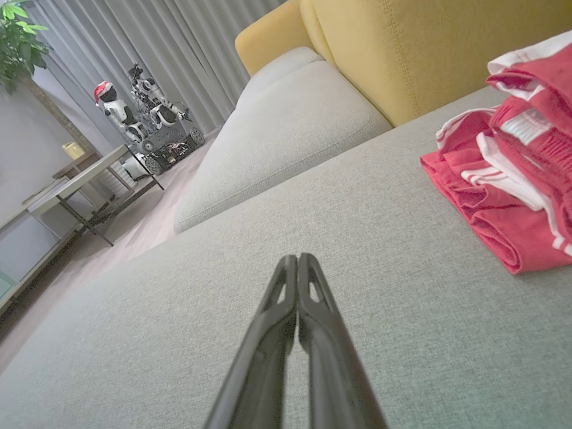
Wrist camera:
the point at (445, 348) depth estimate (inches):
7
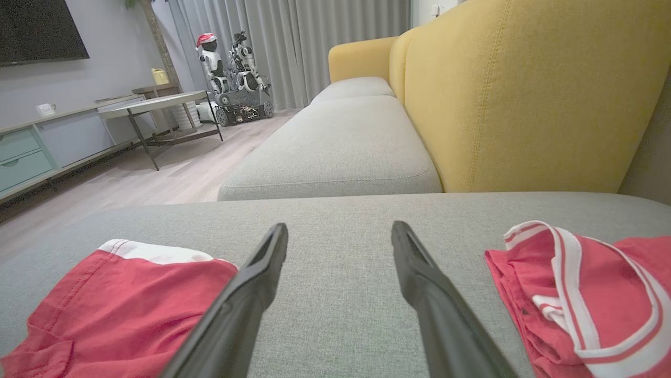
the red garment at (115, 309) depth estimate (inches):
8
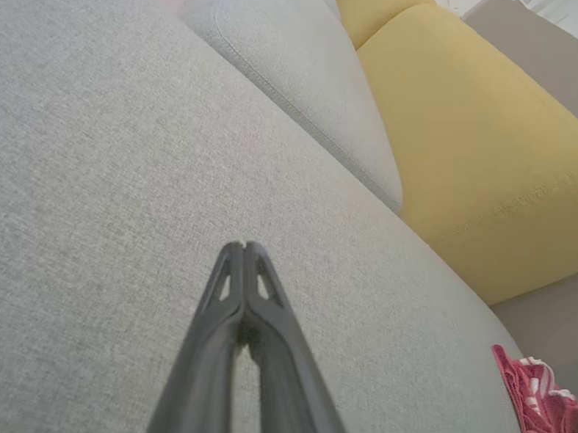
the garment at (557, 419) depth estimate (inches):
18
